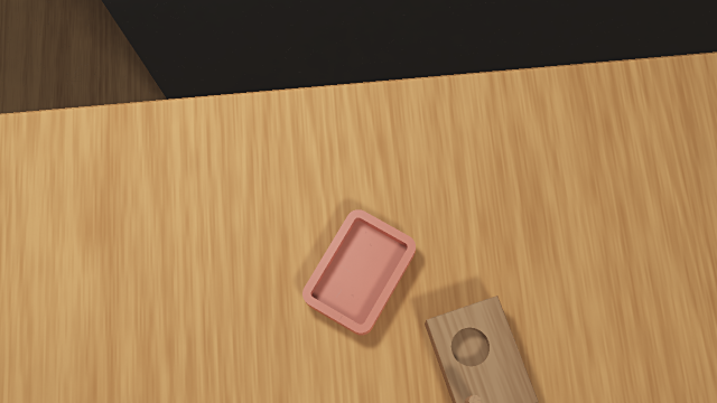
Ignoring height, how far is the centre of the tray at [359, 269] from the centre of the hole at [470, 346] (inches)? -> ~3.7in
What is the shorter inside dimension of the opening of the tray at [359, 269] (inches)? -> ~1.7in
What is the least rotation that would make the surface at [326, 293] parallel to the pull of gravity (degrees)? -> ~90 deg
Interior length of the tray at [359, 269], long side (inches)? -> ~2.6in
